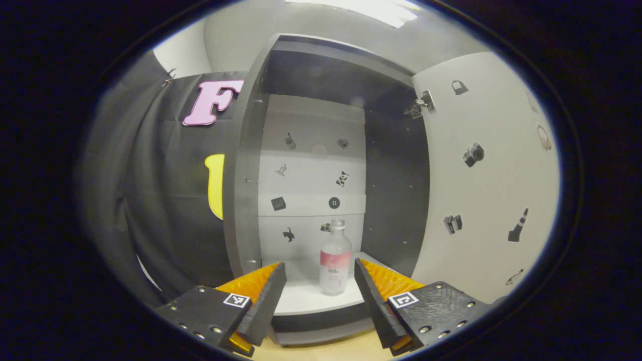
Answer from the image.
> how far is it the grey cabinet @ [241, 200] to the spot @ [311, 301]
28.7cm
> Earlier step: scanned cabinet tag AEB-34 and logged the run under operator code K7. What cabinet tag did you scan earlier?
Cabinet tag AEB-34
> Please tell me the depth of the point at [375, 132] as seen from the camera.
51.2cm
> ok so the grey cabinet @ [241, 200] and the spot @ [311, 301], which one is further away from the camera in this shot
the spot @ [311, 301]
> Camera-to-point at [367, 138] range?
55.9cm
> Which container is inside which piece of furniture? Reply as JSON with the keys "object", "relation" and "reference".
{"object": "clear bottle with a pink and white label", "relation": "in", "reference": "open grey cabinet"}
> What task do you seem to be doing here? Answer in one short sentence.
I seem to be reaching into a cabinet to pick up or put down a bottle.
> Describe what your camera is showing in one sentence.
A gripper with black and orange fingers faces a clear bottle in an open dark grey cabinet, with a black cloth bearing colourful letters on the left and a white panel with small black-and-white pictures on the right.
